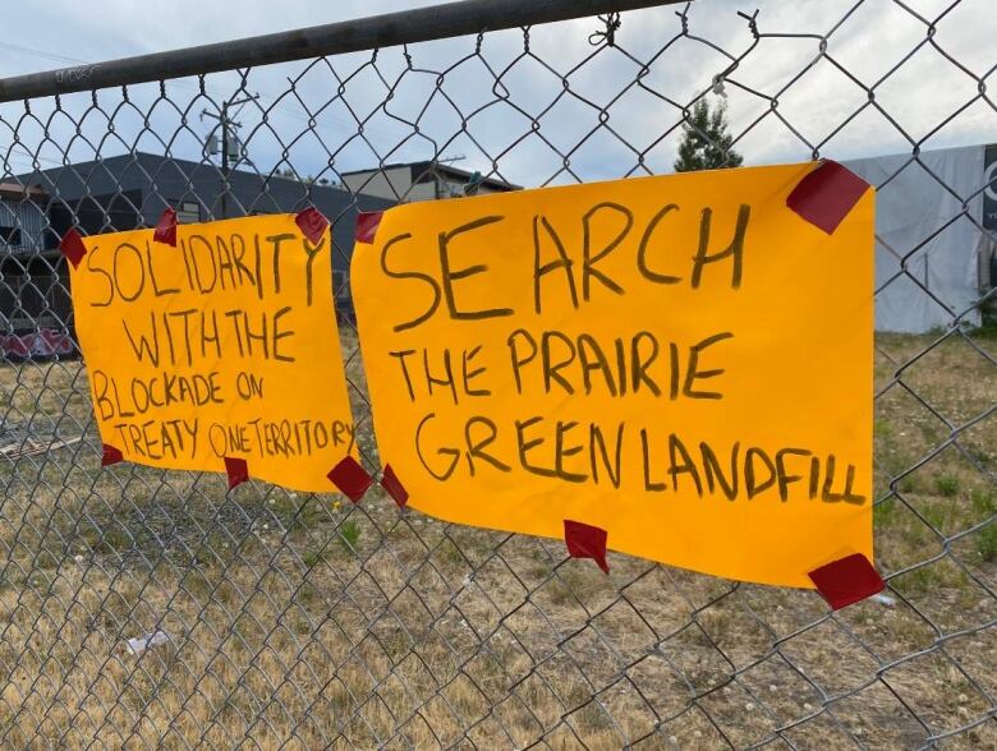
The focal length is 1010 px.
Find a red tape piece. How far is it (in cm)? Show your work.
Pixel: (827, 196)
Opposite edges: (796, 212), (860, 178)
Size in the image = √((860 - 796)² + (212 - 178)²) = 72 px
Real size ≈ 6.0 cm
Depth = focal length × real size / size in the image = 1010 × 6.0 / 72 = 84.2 cm
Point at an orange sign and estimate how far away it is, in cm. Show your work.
Pixel: (632, 368)
Opposite edges: (359, 318), (869, 410)
Size in the image = √((869 - 359)² + (410 - 318)²) = 518 px
Real size ≈ 47.4 cm
Depth = focal length × real size / size in the image = 1010 × 47.4 / 518 = 92.4 cm
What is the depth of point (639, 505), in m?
0.937
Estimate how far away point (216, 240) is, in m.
1.163
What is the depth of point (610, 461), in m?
0.945
